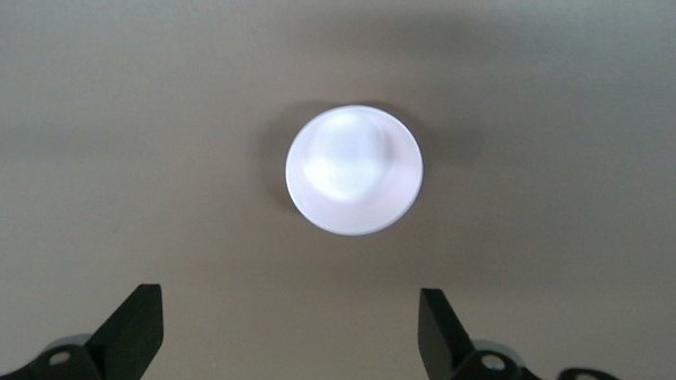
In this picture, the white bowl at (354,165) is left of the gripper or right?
Right.
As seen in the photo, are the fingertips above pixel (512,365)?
Yes.
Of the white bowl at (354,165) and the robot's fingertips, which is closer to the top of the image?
The white bowl at (354,165).
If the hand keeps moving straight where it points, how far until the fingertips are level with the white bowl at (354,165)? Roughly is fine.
26cm.
